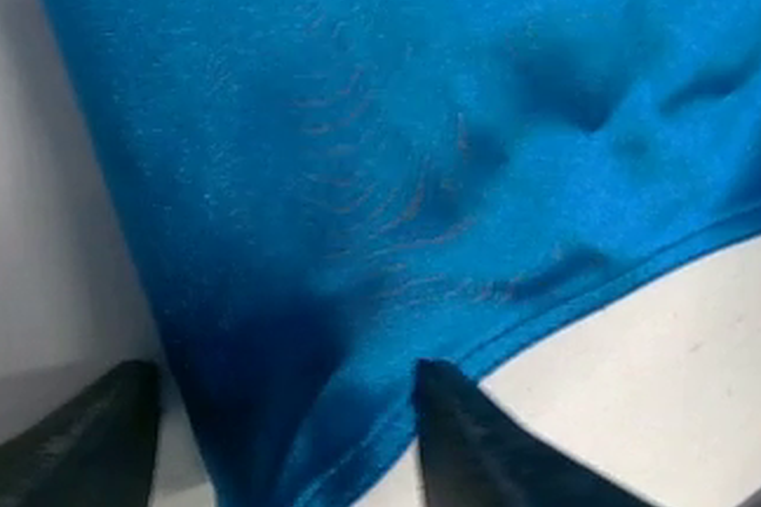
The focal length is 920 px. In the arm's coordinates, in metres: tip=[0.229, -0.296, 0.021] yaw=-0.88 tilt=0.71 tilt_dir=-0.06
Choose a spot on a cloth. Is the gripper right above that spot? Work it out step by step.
Cloth: at (466, 10)
Going straight down, the gripper lands at: (260, 356)
Offset right in the image ≈ 0.041 m
Offset up in the image ≈ 0.054 m
Image right, in the arm's axes = (cos(yaw), sin(yaw)) = (cos(-0.88), sin(-0.88)) = (0.637, -0.771)
Image up, in the arm's axes = (-sin(yaw), cos(yaw)) = (0.771, 0.637)
Move = offset right · image right + offset up · image up = 0.041 · (0.637, -0.771) + 0.054 · (0.771, 0.637) = (0.068, 0.003) m
Target = tip + move = (0.229, -0.296) + (0.068, 0.003) = (0.297, -0.293) m
Length of the move = √(0.068² + 0.003²) = 0.068 m
Lined up (within 0.02 m)? 0.068 ≥ 0.02, so no
